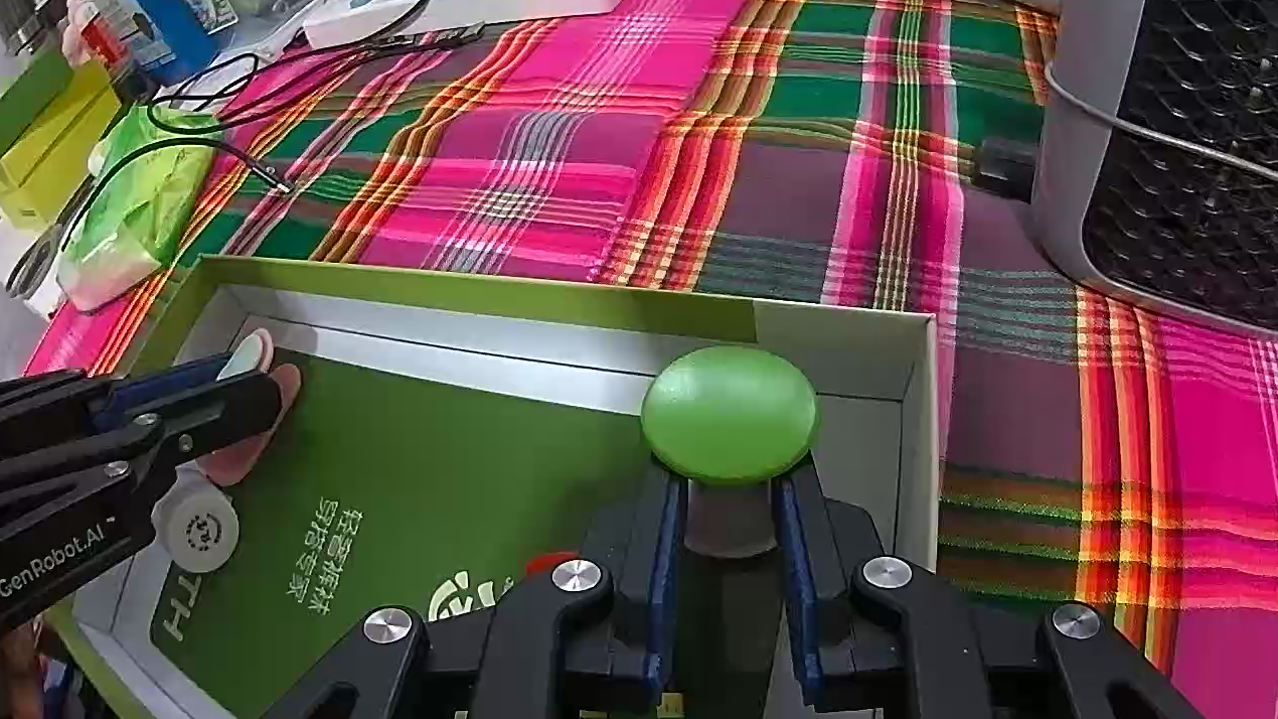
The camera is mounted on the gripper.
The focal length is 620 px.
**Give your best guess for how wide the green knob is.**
I'd say 1.2 in.

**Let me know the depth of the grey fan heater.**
The camera is 4.0 in from the grey fan heater.

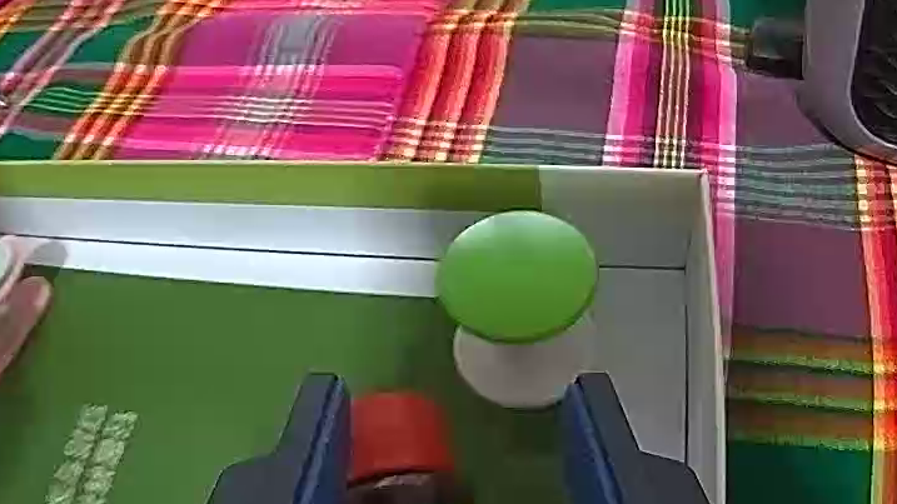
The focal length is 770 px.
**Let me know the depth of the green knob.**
The camera is 6.1 in from the green knob.

